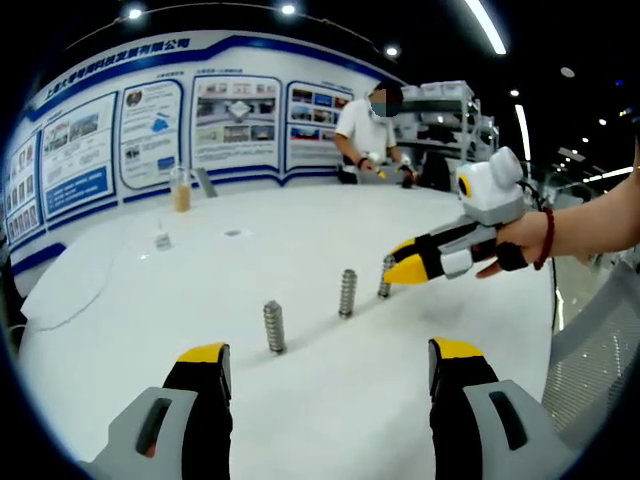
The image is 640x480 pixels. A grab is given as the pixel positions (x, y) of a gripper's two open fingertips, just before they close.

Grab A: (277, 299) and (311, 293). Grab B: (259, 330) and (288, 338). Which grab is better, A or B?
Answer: B

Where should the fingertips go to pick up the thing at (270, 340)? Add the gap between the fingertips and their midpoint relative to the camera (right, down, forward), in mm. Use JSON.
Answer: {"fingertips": [[254, 333], [296, 328]], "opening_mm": 38, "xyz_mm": [-43, 76, 172]}

